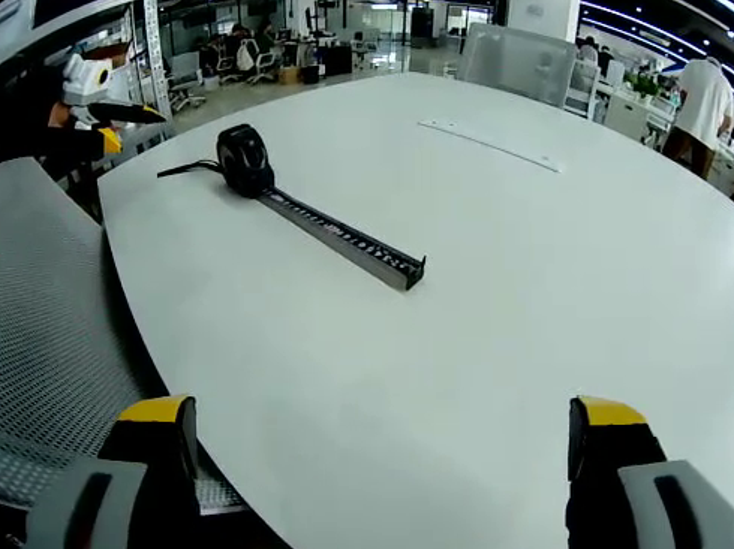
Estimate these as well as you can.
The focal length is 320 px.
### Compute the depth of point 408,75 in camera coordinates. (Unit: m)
1.070m.

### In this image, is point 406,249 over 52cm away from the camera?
No.

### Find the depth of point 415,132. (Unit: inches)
22.3in.

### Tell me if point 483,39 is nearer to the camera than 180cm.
Yes.

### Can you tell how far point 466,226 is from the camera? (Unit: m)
0.346m.

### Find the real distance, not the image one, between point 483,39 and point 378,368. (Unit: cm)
131.3cm.

